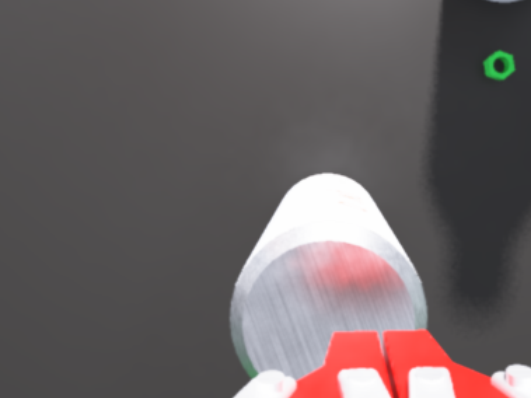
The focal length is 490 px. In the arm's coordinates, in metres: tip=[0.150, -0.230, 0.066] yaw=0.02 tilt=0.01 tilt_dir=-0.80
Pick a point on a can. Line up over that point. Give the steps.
Can: at (321, 280)
Spot straight below the gripper: (371, 317)
Error right in the image: about -0.013 m
Error up in the image: about 0.010 m
Image right, in the arm's axes = (cos(yaw), sin(yaw)) = (cos(0.02), sin(0.02)) = (1.000, 0.020)
Image up, in the arm's axes = (-sin(yaw), cos(yaw)) = (-0.020, 1.000)
Move = error right * image right + error up * image up = -0.013 * (1.000, 0.020) + 0.010 * (-0.020, 1.000) = (-0.013, 0.010) m
New position = tip + move = (0.150, -0.230) + (-0.013, 0.010) = (0.137, -0.220) m
Distance to move = sqrt((-0.013)^2 + 0.010^2) = 0.016 m
Already lined up (within 0.02 m)? 0.016 < 0.02, so yes
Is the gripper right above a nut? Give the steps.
Nut: at (506, 62)
Spot straight below the gripper: (371, 317)
Error right in the image: about 0.084 m
Error up in the image: about 0.081 m
Image right, in the arm's axes = (cos(yaw), sin(yaw)) = (cos(0.02), sin(0.02)) = (1.000, 0.020)
Image up, in the arm's axes = (-sin(yaw), cos(yaw)) = (-0.020, 1.000)
Move = error right * image right + error up * image up = 0.084 * (1.000, 0.020) + 0.081 * (-0.020, 1.000) = (0.082, 0.083) m
New position = tip + move = (0.150, -0.230) + (0.082, 0.083) = (0.232, -0.147) m
Distance to move = sqrt(0.082^2 + 0.083^2) = 0.117 m
Lined up (within 0.02 m)? 0.117 >= 0.02, so no
